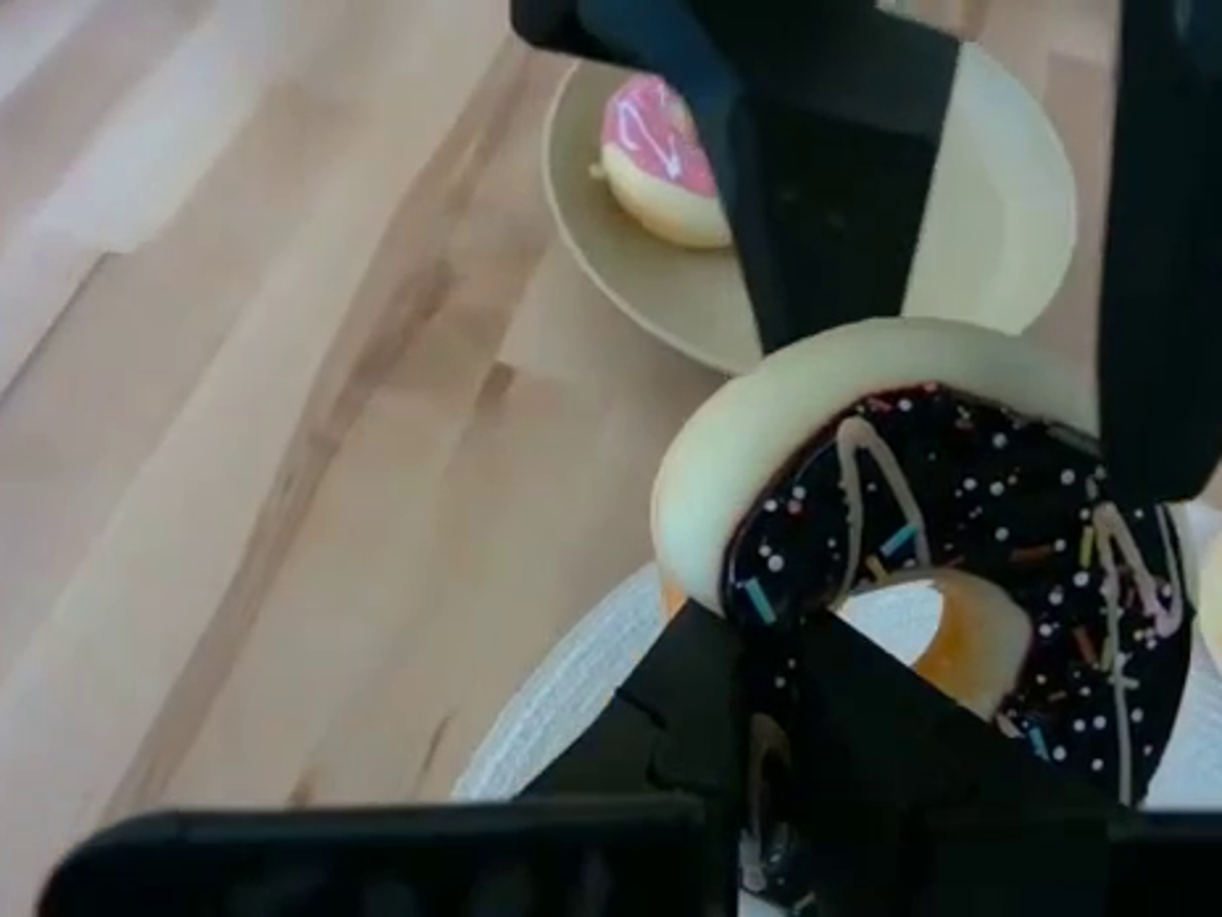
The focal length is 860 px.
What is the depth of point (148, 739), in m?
0.237
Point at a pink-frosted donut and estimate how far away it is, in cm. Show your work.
Location: (662, 159)
Opposite edges: (619, 89), (683, 245)
Apparent span = sqrt((683 - 619)^2 + (245 - 89)^2) = 169 px
Actual span: about 6.1 cm
Distance = focal length * actual span / apparent span = 860 * 6.1 / 169 = 31.0 cm
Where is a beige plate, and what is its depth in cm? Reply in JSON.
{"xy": [1017, 225], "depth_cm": 33.6}
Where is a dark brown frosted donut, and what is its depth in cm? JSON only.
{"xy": [975, 538], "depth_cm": 10.5}
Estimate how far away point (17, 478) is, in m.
0.265
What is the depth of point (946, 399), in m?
0.103
